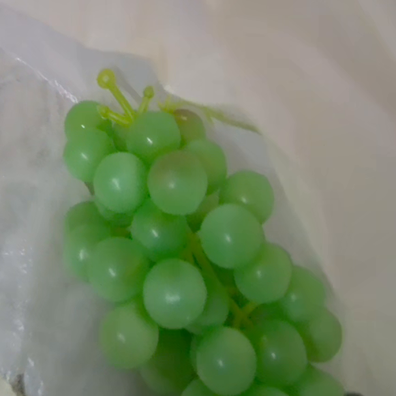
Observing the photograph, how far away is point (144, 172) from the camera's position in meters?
0.142

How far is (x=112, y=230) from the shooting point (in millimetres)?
146

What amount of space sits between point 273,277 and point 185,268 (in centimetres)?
3.1

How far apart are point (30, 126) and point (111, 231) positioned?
0.064 meters

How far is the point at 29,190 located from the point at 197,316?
0.083 m

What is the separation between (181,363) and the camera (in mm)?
153

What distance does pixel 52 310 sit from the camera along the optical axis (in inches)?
6.56

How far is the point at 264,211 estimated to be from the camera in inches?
6.02

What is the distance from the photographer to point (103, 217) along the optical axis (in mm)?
153

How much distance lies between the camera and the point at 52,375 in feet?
0.532

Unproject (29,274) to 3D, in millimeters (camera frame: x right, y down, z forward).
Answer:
(-63, 26, 166)

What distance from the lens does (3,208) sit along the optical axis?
16.7 centimetres

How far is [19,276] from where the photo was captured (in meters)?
0.165

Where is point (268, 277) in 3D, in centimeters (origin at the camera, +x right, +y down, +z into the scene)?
(2.1, 2.2, 14.8)

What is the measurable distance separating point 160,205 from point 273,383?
6.1 centimetres

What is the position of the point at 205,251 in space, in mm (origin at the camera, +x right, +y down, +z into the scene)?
(2, 15, 143)

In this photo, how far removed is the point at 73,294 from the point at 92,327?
0.013m
